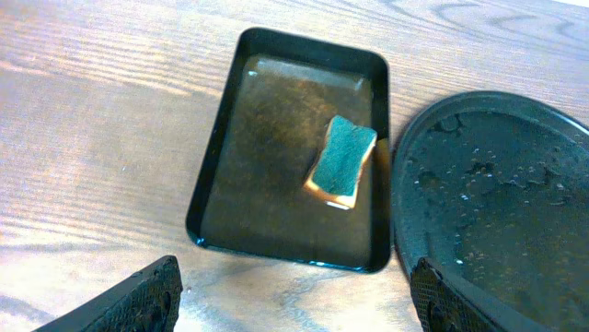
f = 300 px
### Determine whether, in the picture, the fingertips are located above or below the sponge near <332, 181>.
below

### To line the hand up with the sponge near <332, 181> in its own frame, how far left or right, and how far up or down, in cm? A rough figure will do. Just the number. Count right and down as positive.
+4, +8

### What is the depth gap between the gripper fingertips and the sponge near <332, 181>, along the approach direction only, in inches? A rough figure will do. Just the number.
8

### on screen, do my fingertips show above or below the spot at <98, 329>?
above

